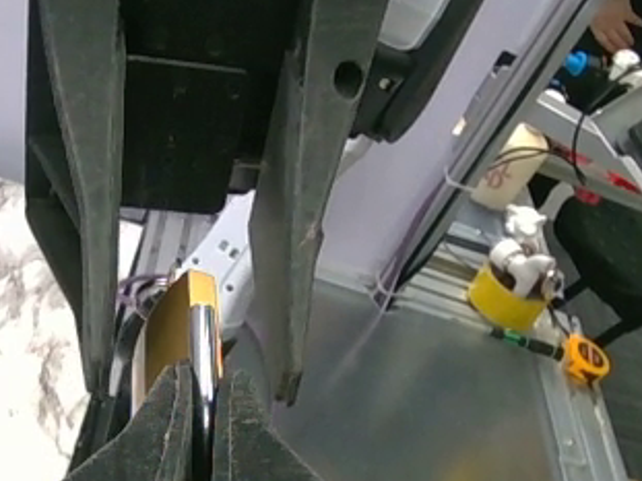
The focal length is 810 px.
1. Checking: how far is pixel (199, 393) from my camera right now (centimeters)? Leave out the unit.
13.0
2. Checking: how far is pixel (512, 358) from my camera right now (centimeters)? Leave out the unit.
101.2
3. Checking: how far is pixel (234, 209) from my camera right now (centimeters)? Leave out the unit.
61.7
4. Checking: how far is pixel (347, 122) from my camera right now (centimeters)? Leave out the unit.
20.4
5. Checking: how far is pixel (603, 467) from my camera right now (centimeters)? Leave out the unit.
93.5
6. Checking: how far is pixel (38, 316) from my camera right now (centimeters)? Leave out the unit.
75.3
